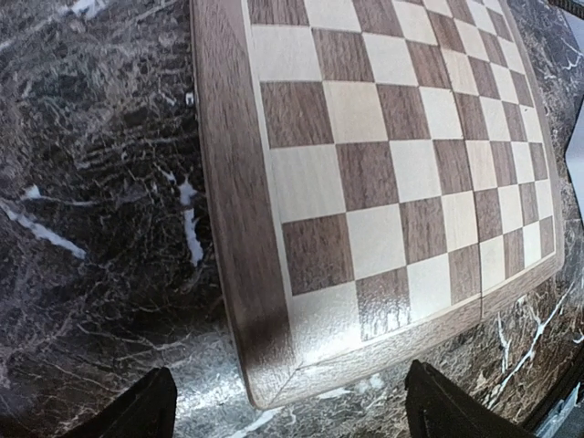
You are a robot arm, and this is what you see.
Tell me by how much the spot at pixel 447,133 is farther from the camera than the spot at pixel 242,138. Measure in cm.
3.4 centimetres
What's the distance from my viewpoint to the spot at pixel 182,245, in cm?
13.8 centimetres
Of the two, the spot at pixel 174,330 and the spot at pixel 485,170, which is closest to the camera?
the spot at pixel 174,330
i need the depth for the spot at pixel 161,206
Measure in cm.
13.6 centimetres
